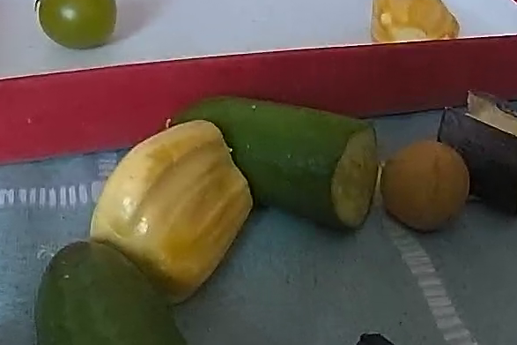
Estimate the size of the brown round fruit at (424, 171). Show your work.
Physical span ≈ 2.8 cm
Edges: (424, 140), (424, 230)
Apparent span = 230 − 140 = 90 px
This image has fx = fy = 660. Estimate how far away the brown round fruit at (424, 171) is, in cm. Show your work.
Distance from the camera = focal length × physical span / apparent span = 660 × 2.8 / 90 = 20.5 cm
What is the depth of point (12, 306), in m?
0.178
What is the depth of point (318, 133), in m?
0.193
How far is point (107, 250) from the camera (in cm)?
16.3
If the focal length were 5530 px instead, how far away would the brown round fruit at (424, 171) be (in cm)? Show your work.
Distance from the camera = focal length × physical span / apparent span = 5530 × 2.8 / 90 = 172.0 cm
